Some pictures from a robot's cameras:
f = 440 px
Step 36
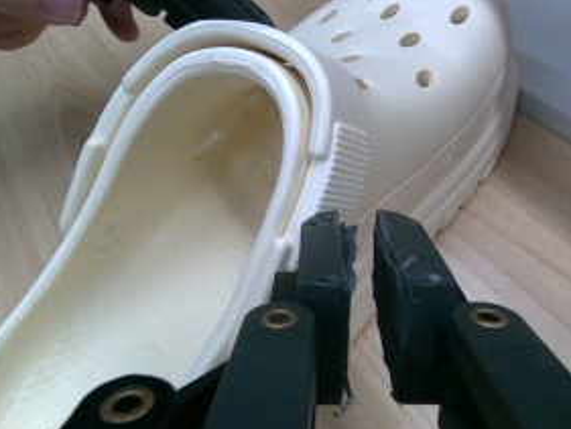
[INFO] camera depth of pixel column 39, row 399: 17 centimetres
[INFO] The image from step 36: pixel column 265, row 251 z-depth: 10 centimetres
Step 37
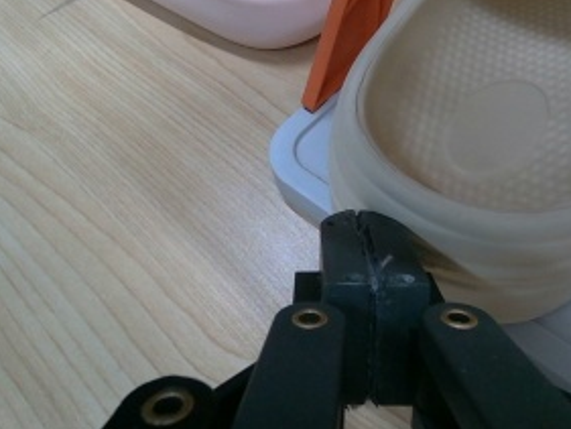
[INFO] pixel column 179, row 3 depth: 23 centimetres
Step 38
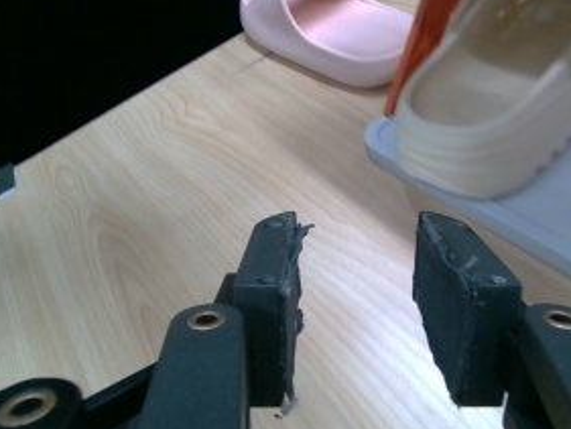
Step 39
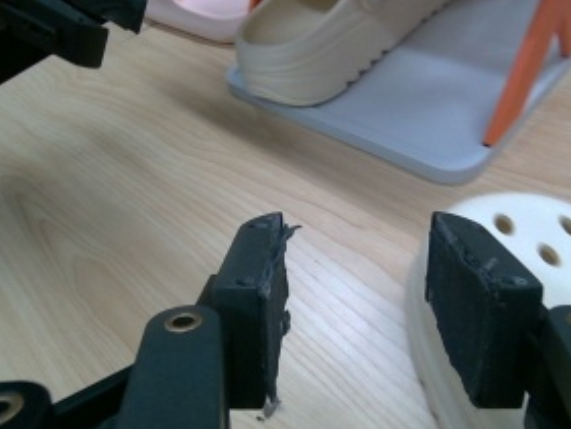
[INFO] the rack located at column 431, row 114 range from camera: 30 centimetres
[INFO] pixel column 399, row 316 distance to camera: 22 centimetres
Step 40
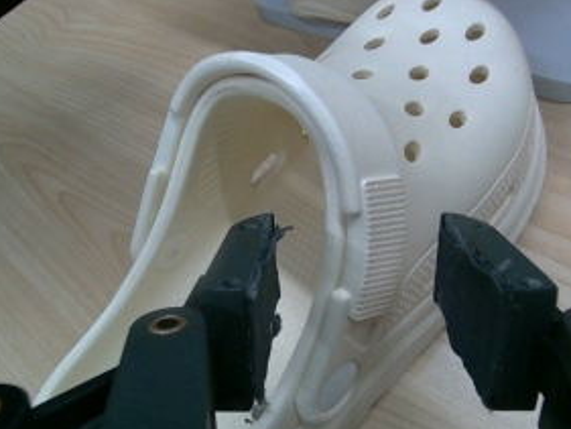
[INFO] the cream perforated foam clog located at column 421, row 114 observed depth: 15 centimetres
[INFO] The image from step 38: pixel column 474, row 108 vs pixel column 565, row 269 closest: pixel column 565, row 269
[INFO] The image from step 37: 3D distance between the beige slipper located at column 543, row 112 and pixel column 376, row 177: 6 centimetres
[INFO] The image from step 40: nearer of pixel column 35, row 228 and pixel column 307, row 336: pixel column 307, row 336
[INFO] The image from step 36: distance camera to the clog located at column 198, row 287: 19 centimetres
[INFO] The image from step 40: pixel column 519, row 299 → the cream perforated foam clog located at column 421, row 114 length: 9 centimetres
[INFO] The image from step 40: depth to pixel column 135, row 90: 32 centimetres
